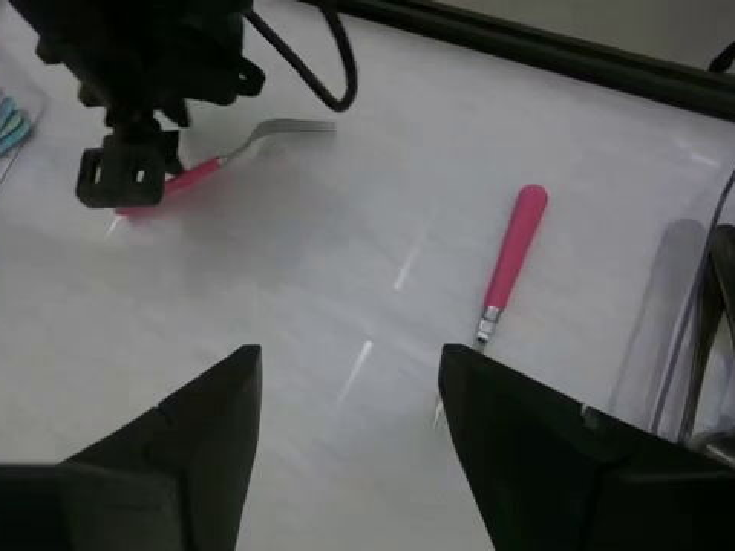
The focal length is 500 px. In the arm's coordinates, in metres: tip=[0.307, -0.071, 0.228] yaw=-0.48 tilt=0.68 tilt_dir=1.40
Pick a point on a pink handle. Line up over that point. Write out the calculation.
Pink handle: pixel (533, 198)
Spot straight below the gripper: (401, 403)
Gap right in the image ≈ 0.097 m
Gap up in the image ≈ 0.138 m
Image right, in the arm's axes = (cos(yaw), sin(yaw)) = (cos(-0.48), sin(-0.48)) = (0.887, -0.462)
Image up, in the arm's axes = (-sin(yaw), cos(yaw)) = (0.462, 0.887)
Move = gap right · image right + gap up · image up = 0.097 · (0.887, -0.462) + 0.138 · (0.462, 0.887) = (0.150, 0.078) m
Goal = tip + move = (0.307, -0.071) + (0.150, 0.078) = (0.457, 0.007) m
Length of the move = √(0.150² + 0.078²) = 0.169 m
Lined up before the move (within 0.02 m)? 0.169 ≥ 0.02, so no
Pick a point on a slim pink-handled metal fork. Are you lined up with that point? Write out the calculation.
Slim pink-handled metal fork: pixel (271, 127)
Spot straight below the gripper: (401, 403)
Gap right in the image ≈ -0.095 m
Gap up in the image ≈ 0.224 m
Image right, in the arm's axes = (cos(yaw), sin(yaw)) = (cos(-0.48), sin(-0.48)) = (0.887, -0.462)
Image up, in the arm's axes = (-sin(yaw), cos(yaw)) = (0.462, 0.887)
Move = gap right · image right + gap up · image up = -0.095 · (0.887, -0.462) + 0.224 · (0.462, 0.887) = (0.019, 0.243) m
Goal = tip + move = (0.307, -0.071) + (0.019, 0.243) = (0.326, 0.172) m
Length of the move = √(0.019² + 0.243²) = 0.244 m
Lined up (within 0.02 m)? 0.244 ≥ 0.02, so no
